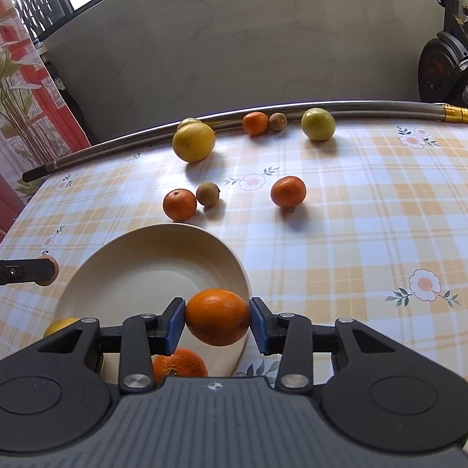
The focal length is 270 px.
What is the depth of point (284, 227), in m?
0.26
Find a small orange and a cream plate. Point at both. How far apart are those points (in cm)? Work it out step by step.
Small orange: at (180, 203), depth ≈ 28.7 cm
Cream plate: at (154, 264), depth ≈ 26.6 cm
Offset in the image plane ≈ 6.7 cm
Depth offset = 28.7 - 26.6 = 2.1 cm
Distance = √(offset in the image plane² + depth offset²) = √(6.7² + 2.1²) = 7.0 cm
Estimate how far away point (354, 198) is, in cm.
25.1
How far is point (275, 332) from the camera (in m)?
0.10
